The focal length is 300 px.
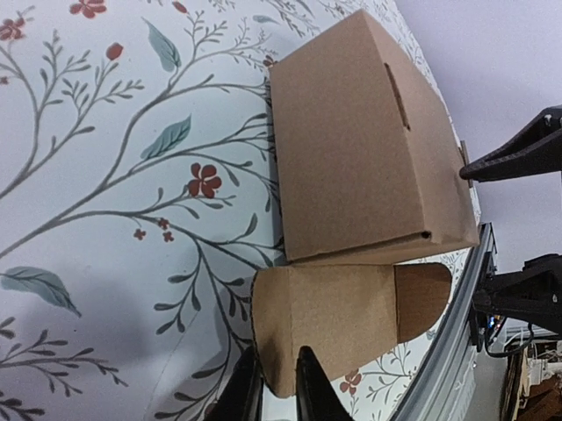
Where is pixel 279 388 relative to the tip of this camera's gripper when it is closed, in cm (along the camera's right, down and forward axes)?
(0.0, 2.0, 1.2)

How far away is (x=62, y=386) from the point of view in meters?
0.063

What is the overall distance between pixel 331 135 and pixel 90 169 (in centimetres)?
8.9

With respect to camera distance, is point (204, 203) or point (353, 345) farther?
point (353, 345)

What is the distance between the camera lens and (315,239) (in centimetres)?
11.3

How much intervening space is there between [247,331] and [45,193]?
0.294 ft

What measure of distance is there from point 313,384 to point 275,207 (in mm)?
83

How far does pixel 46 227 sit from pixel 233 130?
3.42 inches

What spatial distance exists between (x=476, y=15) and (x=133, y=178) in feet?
2.063

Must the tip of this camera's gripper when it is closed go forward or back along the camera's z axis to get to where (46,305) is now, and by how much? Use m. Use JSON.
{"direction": "back", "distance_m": 0.025}

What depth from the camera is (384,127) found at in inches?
3.84

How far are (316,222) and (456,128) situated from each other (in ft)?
1.769

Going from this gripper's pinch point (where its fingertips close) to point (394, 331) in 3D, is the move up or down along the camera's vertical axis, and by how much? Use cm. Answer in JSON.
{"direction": "down", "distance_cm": 3.2}

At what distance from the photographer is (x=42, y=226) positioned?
0.236ft

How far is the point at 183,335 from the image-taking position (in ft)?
0.310

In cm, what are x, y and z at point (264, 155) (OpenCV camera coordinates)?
(-0.7, -2.4, 14.0)

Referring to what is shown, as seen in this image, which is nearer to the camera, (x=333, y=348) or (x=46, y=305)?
(x=46, y=305)

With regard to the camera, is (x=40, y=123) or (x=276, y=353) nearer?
(x=40, y=123)

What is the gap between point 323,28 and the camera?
0.217 meters

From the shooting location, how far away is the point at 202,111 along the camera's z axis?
0.398ft

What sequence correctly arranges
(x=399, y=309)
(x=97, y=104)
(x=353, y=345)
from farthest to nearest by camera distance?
(x=399, y=309)
(x=353, y=345)
(x=97, y=104)

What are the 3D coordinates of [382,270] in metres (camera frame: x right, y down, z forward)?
(0.065, 0.041, 0.178)

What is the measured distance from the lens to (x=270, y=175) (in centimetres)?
13.9

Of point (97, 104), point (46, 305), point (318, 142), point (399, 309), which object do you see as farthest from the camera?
point (399, 309)

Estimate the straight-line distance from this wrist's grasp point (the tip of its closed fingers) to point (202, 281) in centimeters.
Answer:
4.0

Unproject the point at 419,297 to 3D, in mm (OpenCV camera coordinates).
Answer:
(94, 62, 179)

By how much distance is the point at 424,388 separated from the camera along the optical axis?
0.710 feet
